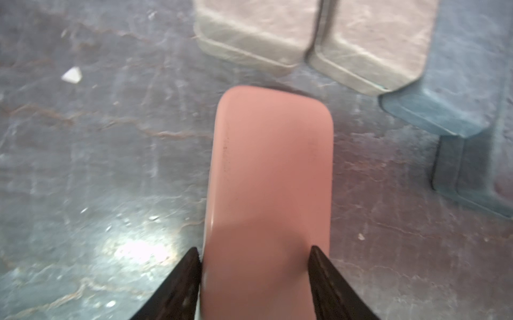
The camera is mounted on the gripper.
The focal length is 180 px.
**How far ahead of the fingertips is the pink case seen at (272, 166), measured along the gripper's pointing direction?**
2.0 centimetres

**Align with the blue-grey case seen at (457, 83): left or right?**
right

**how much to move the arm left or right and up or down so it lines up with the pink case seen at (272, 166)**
0.9 centimetres to the right, 4.2 centimetres up

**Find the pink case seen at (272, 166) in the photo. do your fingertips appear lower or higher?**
lower

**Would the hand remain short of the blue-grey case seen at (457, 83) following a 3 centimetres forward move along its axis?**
yep

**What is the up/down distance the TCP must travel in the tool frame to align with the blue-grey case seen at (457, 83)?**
7.6 centimetres up

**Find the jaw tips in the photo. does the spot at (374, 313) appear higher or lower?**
lower

